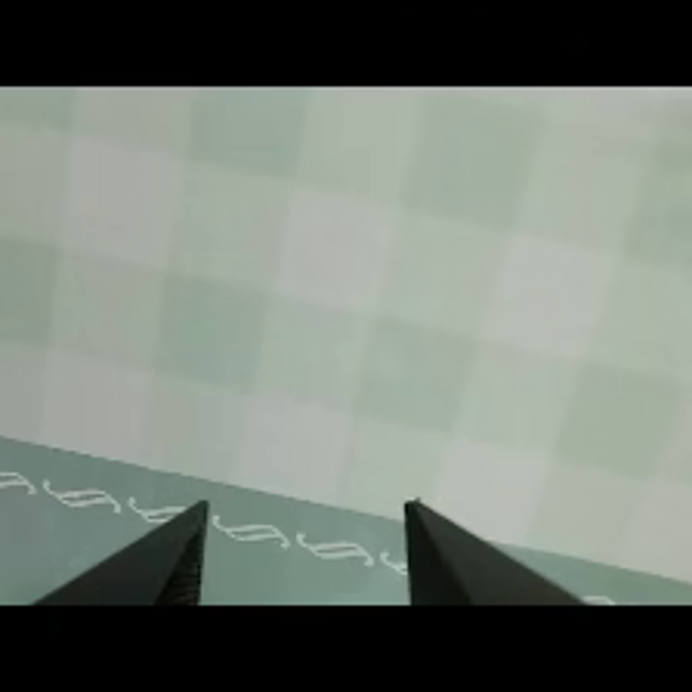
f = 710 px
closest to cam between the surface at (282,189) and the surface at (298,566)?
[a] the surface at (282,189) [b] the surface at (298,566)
[a] the surface at (282,189)
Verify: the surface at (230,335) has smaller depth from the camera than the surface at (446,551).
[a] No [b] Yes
[a] No
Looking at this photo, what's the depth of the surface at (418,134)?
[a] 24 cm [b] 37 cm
[a] 24 cm
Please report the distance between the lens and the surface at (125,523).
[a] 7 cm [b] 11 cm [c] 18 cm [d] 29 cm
[d] 29 cm
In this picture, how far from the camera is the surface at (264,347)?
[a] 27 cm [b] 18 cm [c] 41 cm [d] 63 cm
[a] 27 cm
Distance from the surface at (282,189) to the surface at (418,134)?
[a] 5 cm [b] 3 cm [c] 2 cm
[a] 5 cm
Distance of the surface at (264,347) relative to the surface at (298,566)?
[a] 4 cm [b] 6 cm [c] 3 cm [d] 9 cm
[d] 9 cm
